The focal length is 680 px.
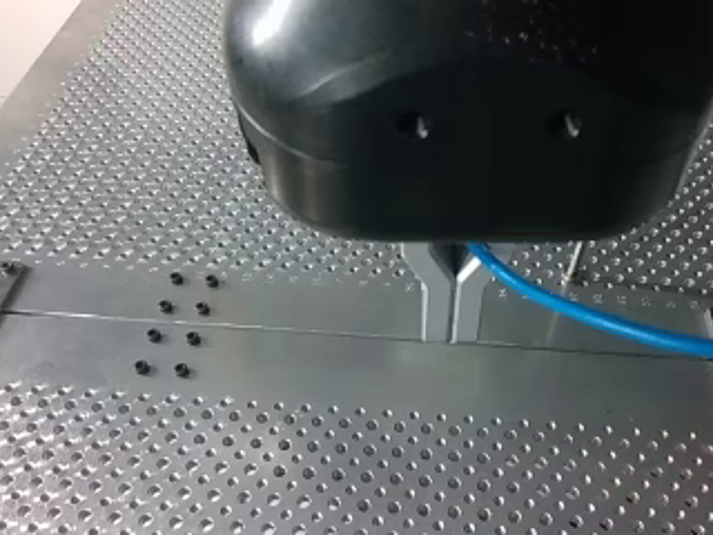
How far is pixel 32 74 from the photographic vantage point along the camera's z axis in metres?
0.80

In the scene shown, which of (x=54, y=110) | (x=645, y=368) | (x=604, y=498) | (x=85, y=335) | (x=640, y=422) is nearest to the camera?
(x=604, y=498)

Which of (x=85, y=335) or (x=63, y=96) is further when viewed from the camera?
(x=63, y=96)

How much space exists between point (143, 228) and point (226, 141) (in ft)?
0.46

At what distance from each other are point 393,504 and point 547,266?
254mm

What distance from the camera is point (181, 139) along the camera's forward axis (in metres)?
0.72

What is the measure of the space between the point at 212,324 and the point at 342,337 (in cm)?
10.5

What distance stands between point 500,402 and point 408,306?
0.371ft

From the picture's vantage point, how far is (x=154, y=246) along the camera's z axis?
61.4 cm

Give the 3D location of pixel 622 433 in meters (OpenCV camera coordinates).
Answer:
(0.192, 0.120, 0.475)

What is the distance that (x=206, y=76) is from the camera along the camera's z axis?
79.5 cm

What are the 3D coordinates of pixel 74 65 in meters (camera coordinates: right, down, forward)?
(-0.322, -0.231, 0.811)

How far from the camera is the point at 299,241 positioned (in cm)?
61.5

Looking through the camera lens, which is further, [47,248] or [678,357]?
[47,248]

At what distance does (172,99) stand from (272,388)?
1.313 ft

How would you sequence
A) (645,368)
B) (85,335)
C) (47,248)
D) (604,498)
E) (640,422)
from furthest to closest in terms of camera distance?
(47,248) → (85,335) → (645,368) → (640,422) → (604,498)

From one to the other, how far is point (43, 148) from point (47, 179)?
0.05m

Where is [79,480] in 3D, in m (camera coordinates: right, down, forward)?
(-0.186, 0.144, 0.467)

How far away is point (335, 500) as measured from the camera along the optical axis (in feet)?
1.49

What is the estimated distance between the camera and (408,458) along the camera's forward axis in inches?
18.42

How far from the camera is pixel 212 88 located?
2.554 ft

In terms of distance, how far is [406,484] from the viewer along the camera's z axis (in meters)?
0.46

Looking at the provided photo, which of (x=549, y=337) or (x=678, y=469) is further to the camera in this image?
(x=549, y=337)
